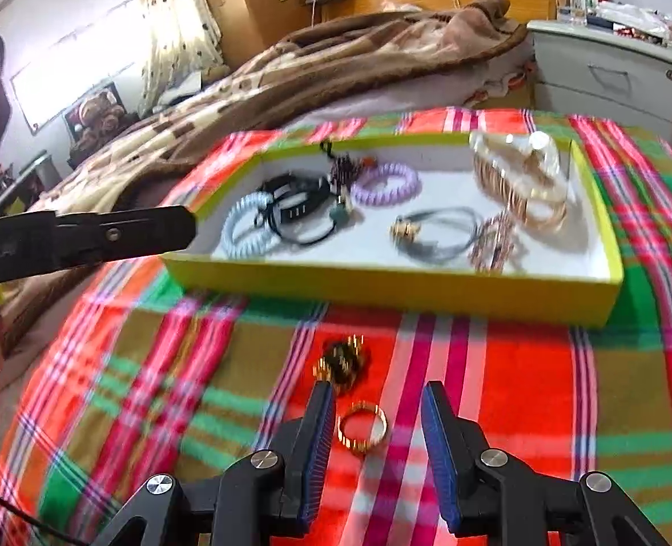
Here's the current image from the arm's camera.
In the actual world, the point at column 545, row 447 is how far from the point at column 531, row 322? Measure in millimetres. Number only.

61

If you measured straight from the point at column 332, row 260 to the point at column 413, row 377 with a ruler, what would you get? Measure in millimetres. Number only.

94

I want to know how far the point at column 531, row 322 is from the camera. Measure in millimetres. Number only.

146

